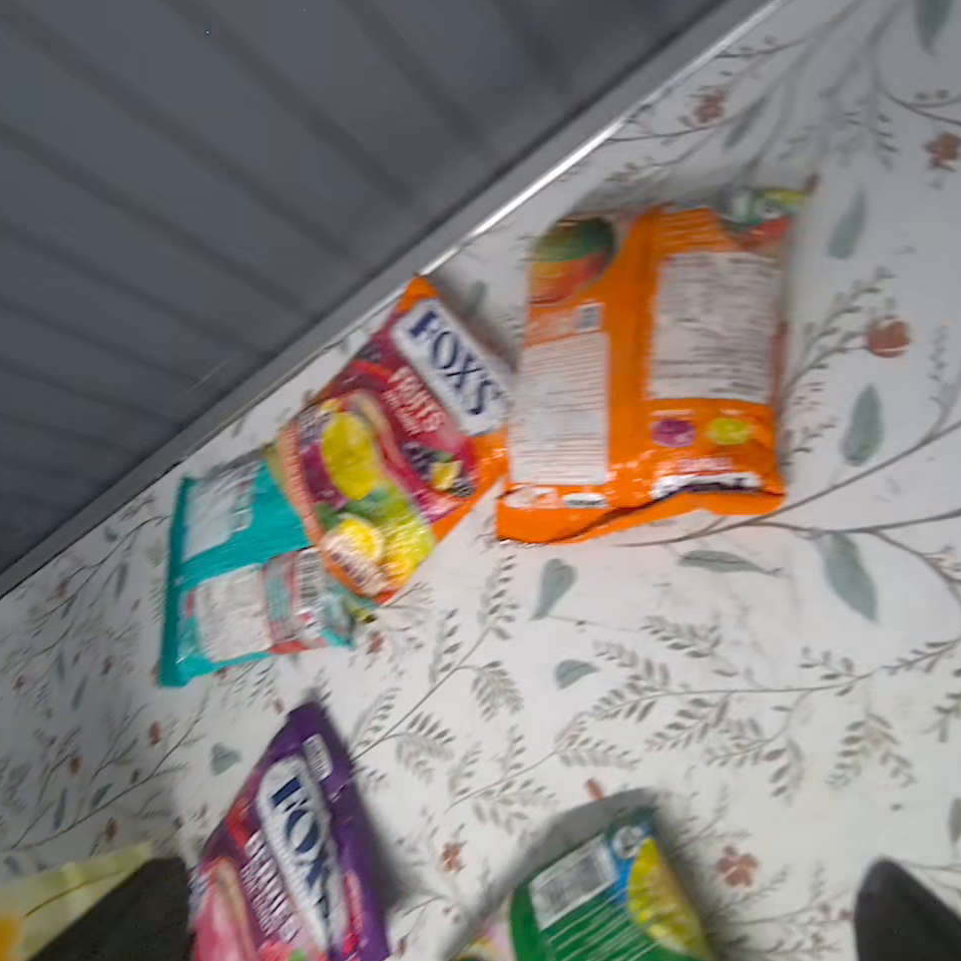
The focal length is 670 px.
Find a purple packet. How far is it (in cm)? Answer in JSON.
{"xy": [286, 909], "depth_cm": 33.5}
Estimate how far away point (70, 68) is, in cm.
31.5
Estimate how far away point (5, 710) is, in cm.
60.2
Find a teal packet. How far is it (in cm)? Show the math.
Location: (259, 599)
Edges: (223, 465), (268, 655)
Size in pixels = √((268 - 223)² + (655 - 465)²) = 195 px
True size ≈ 12.8 cm
Distance from the camera = focal length × true size / size in pixels = 670 × 12.8 / 195 = 44.0 cm
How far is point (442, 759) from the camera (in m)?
0.344
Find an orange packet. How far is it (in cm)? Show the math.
Location: (652, 341)
Edges: (639, 523), (661, 207)
Size in pixels = √((661 - 639)² + (523 - 207)²) = 317 px
True size ≈ 13.2 cm
Distance from the camera = focal length × true size / size in pixels = 670 × 13.2 / 317 = 27.9 cm
